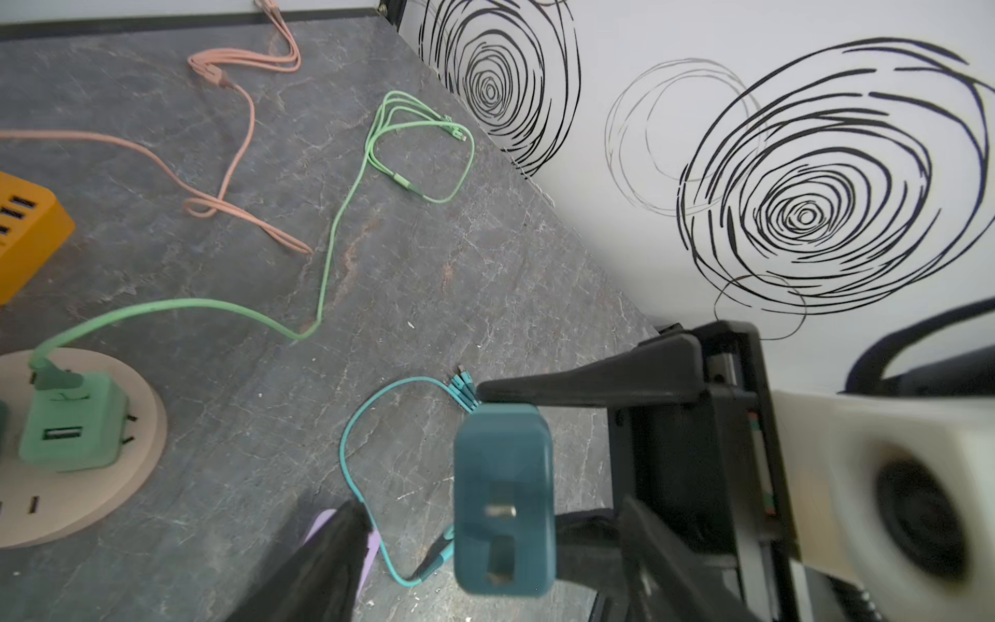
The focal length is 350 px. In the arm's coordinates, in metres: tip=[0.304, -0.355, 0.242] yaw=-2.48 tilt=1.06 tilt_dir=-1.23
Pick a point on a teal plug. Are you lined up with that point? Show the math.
Teal plug: pixel (503, 500)
Where the gripper would land if it went straight down: (491, 517)
Gap right in the image ≈ -0.001 m
Gap up in the image ≈ 0.003 m
Image right, in the arm's axes = (cos(yaw), sin(yaw)) = (cos(-2.48), sin(-2.48)) = (-0.789, -0.614)
Image up, in the arm's axes = (-sin(yaw), cos(yaw)) = (0.614, -0.789)
Move = gap right · image right + gap up · image up = -0.001 · (-0.789, -0.614) + 0.003 · (0.614, -0.789) = (0.003, -0.002) m
Target = tip + move = (0.304, -0.355) + (0.003, -0.002) = (0.307, -0.357) m
Length of the move = √(0.003² + (-0.002)²) = 0.004 m
Lined up (within 0.02 m)? 0.004 < 0.02, so yes
